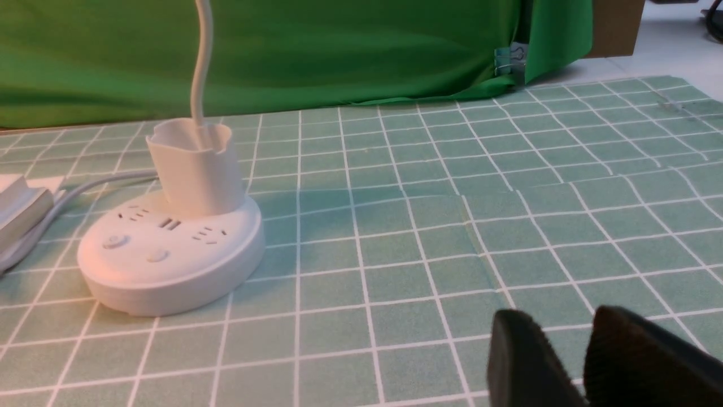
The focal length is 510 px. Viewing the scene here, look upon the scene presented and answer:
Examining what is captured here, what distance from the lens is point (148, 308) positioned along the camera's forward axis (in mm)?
348

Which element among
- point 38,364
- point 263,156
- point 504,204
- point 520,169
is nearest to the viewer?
point 38,364

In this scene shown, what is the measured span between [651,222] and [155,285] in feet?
1.234

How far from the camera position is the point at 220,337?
336mm

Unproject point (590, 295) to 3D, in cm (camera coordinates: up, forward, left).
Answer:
(-5.6, 34.9, -14.8)

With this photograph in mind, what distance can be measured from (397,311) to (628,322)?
0.253 meters

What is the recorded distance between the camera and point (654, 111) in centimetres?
58.0

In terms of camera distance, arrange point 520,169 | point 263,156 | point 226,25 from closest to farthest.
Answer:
point 520,169 < point 263,156 < point 226,25

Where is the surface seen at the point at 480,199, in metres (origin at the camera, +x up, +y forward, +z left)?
(0.012, 0.452, -0.096)

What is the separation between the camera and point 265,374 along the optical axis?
309mm

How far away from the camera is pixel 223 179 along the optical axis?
0.387m

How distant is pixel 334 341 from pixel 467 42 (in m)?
0.432

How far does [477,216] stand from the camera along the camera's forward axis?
1.417 ft

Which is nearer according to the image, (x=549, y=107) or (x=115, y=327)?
(x=115, y=327)

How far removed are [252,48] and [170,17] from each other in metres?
0.092

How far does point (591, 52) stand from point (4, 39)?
2.381ft

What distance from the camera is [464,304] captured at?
1.142ft

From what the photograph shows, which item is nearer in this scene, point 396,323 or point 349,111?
point 396,323

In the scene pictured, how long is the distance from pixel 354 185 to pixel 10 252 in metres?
0.288

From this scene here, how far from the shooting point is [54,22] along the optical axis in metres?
0.564

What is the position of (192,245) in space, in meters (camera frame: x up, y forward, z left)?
(-0.023, 0.368, 0.128)

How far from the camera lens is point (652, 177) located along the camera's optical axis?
1.530 ft

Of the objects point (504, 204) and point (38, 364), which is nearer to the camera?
point (38, 364)
